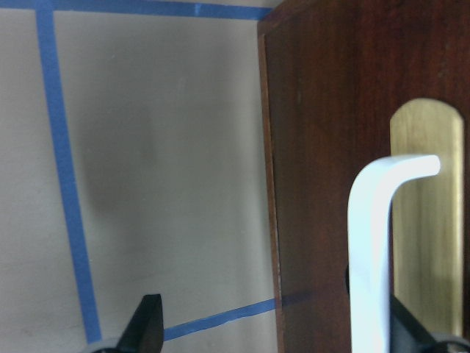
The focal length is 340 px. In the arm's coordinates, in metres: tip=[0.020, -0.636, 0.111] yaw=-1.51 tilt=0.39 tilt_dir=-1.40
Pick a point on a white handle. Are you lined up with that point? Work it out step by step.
White handle: at (377, 182)
Going straight down, the gripper lands at: (199, 243)
Error right in the picture ~ 0.025 m
Error up in the picture ~ 0.058 m
Picture right, in the arm's axes = (cos(yaw), sin(yaw)) = (cos(-1.51), sin(-1.51)) = (0.061, -0.998)
Picture up, in the arm's axes = (-sin(yaw), cos(yaw)) = (0.998, 0.061)
Move = error right * picture right + error up * picture up = 0.025 * (0.061, -0.998) + 0.058 * (0.998, 0.061) = (0.059, -0.021) m
Target = tip + move = (0.020, -0.636) + (0.059, -0.021) = (0.079, -0.657) m
Length of the move = sqrt(0.059**2 + (-0.021)**2) = 0.063 m
Lined up (within 0.02 m)? 0.063 >= 0.02, so no
